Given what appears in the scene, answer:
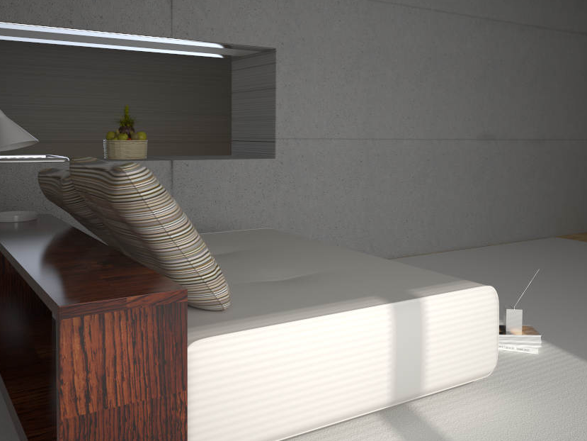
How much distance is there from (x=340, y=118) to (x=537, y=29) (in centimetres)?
305

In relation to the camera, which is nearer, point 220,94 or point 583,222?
point 583,222

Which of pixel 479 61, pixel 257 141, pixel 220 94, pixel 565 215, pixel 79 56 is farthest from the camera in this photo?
pixel 220 94

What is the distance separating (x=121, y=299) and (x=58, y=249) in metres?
0.95

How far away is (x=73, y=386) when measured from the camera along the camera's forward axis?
6.39 ft

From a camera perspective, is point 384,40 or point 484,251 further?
point 484,251

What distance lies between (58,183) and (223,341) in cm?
145

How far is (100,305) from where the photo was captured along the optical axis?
77.2 inches

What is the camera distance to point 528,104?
7.11 metres

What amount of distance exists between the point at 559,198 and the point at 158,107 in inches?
220

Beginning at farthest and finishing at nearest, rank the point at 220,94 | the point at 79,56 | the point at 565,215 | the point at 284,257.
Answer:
the point at 220,94, the point at 79,56, the point at 565,215, the point at 284,257

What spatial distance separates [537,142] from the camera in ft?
23.8

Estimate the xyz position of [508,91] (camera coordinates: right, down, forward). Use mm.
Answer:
(2438, -1450, 6905)

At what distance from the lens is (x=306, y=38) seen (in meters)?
5.44

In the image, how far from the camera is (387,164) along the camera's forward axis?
609 centimetres

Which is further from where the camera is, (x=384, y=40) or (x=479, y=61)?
(x=479, y=61)

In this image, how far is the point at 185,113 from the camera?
9.24 metres

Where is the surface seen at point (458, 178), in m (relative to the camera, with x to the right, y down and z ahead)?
(1.77, -0.45, 6.63)

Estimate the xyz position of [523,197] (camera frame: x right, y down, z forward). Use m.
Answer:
(2.69, -0.27, 7.23)

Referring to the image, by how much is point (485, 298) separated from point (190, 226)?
4.66ft

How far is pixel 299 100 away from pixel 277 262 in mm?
2374

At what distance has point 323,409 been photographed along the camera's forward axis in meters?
2.50

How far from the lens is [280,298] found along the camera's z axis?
2.75 metres
